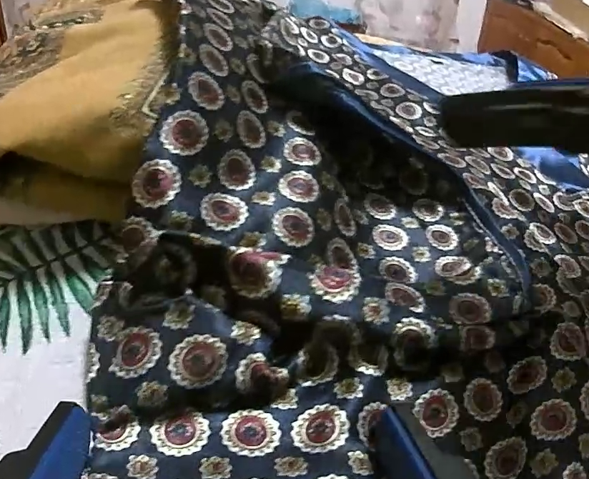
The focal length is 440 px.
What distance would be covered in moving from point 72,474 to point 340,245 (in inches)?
4.31

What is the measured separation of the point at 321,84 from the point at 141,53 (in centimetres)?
7.8

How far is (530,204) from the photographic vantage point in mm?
206

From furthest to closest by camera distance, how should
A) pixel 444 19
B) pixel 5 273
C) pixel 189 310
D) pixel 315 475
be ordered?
1. pixel 444 19
2. pixel 5 273
3. pixel 189 310
4. pixel 315 475

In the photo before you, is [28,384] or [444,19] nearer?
[28,384]

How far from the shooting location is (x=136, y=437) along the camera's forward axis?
0.10 meters

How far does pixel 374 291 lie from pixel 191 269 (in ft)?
0.19

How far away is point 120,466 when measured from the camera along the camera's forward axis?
0.308 feet

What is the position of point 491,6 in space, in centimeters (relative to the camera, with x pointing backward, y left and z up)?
(-184.9, -102.6, 119.6)

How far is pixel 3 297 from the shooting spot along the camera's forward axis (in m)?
0.14

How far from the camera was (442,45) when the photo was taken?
1.95 meters

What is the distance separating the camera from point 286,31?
0.764 feet

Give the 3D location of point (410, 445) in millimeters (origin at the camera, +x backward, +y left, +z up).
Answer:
(-90, -28, -46)

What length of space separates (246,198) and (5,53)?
0.19 meters

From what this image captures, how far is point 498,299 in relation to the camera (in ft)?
0.48

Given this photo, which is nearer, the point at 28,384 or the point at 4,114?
the point at 28,384

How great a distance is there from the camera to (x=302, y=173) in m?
0.16

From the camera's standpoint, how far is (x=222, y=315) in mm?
121

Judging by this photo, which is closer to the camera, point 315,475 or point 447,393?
point 315,475

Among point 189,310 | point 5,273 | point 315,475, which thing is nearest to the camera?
point 315,475

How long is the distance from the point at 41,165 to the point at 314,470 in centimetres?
13.6

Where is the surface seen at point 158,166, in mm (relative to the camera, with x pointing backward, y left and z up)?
(-127, 40, 23)
